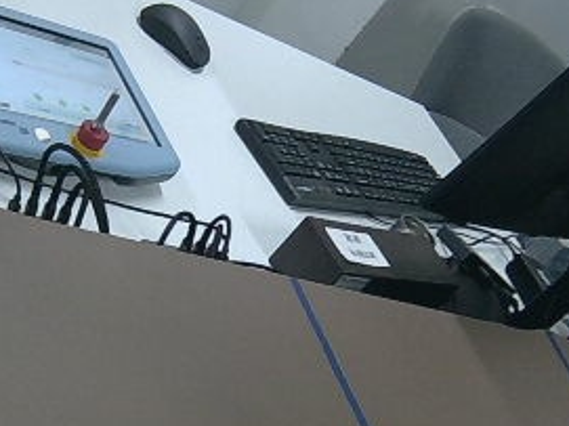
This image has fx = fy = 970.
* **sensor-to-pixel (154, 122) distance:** 40.9 inches
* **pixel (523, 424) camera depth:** 35.8 inches
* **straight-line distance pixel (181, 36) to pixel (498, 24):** 43.8 inches
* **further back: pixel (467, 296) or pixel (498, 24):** Pixel (498, 24)
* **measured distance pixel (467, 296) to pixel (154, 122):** 17.5 inches
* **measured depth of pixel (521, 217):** 46.2 inches
